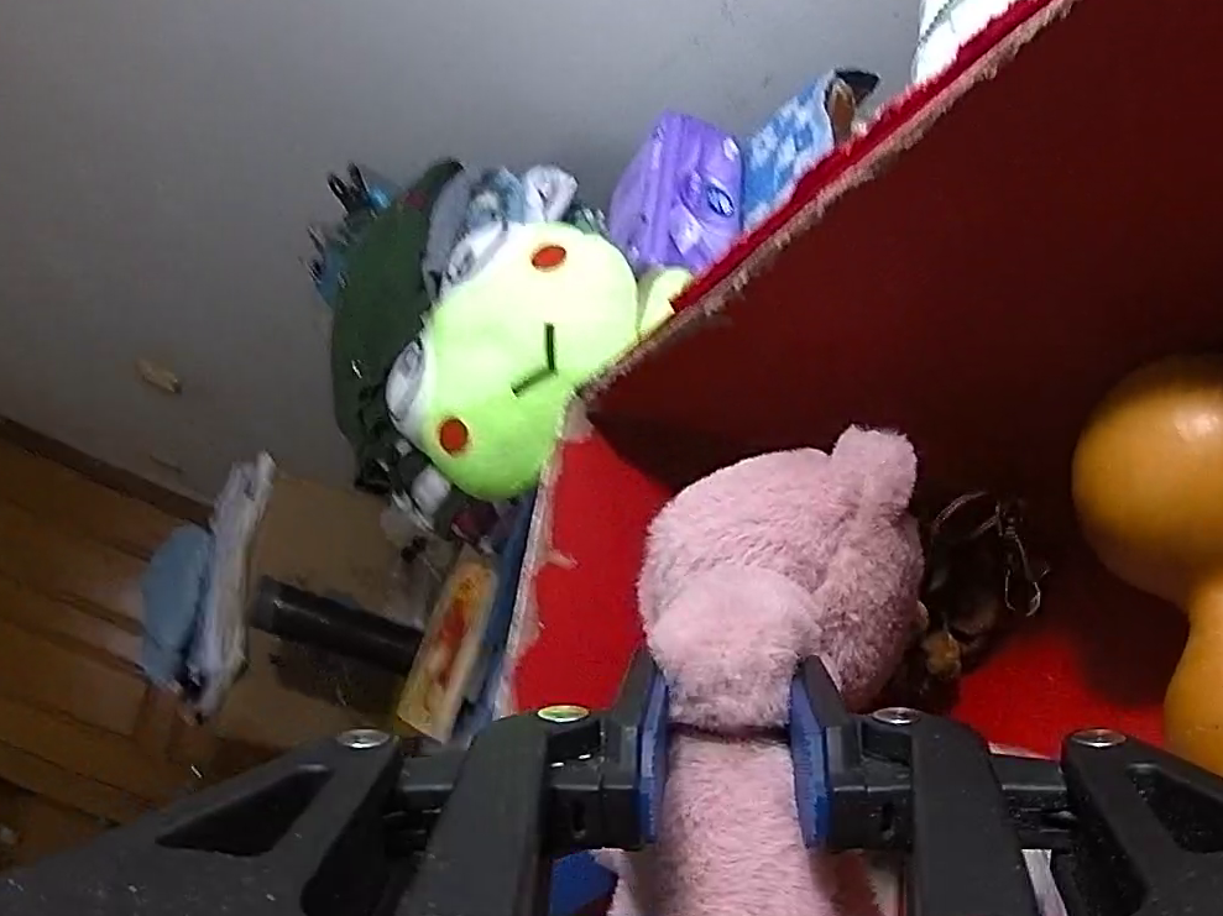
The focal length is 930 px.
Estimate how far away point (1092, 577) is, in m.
0.249
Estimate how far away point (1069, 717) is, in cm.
23.8
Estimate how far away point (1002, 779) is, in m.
0.089
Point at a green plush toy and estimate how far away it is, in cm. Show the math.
Position in the image: (512, 341)
Opposite edges: (435, 464), (597, 236)
Size in the image = √((597 − 435)² + (464 − 236)²) = 280 px
Physical size ≈ 14.2 cm
Depth = focal length × physical size ÷ size in the image = 930 × 14.2 ÷ 280 = 47.2 cm
